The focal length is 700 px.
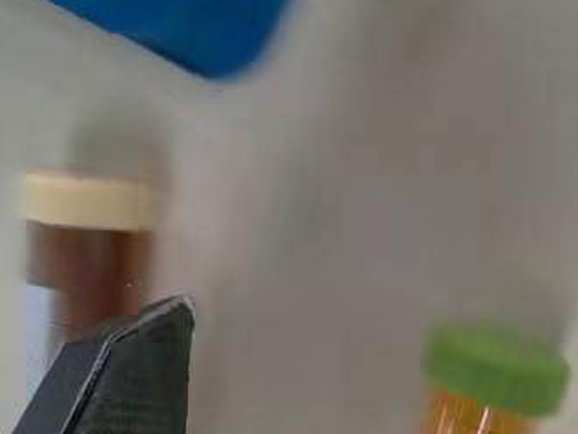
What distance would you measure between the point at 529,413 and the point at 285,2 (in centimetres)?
10.8

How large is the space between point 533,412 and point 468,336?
0.021 metres

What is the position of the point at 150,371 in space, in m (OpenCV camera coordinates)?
(-0.017, 0.019, 0.086)

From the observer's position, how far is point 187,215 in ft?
0.569

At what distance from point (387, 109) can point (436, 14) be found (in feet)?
0.080

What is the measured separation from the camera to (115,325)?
3.38 inches

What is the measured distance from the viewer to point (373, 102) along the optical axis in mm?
163

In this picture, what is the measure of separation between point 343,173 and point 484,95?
0.037m

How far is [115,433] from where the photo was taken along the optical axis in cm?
7.3

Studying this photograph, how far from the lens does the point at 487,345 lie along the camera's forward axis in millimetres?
143

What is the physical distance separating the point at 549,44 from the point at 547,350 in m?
0.069

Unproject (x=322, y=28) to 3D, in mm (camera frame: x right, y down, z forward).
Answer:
(8, -44, 166)

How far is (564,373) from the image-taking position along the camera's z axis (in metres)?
0.140

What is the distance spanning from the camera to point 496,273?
156mm

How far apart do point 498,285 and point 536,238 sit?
14 millimetres

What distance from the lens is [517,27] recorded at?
0.508 feet

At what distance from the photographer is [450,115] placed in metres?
0.159

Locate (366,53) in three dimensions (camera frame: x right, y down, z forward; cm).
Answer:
(1.8, -3.8, 16.3)
